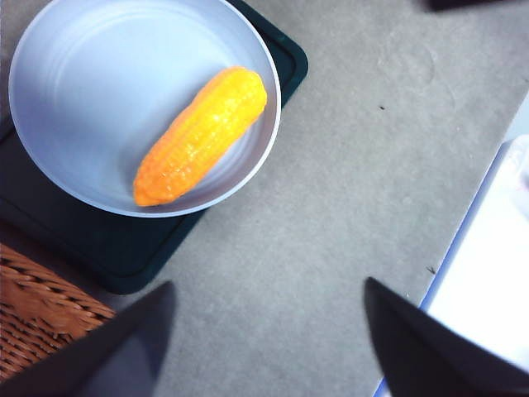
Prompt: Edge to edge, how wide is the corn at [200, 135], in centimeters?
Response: Approximately 4.3 cm.

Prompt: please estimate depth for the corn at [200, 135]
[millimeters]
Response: Roughly 271 mm from the viewpoint.

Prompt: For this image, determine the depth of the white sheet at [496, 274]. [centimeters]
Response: I'd say 36.6 cm.

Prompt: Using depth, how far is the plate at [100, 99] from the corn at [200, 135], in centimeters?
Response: Roughly 10.1 cm in a straight line.

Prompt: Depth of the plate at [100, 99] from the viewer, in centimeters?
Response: 30.7 cm, roughly.

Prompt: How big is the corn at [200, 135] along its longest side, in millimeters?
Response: It's 135 mm long.

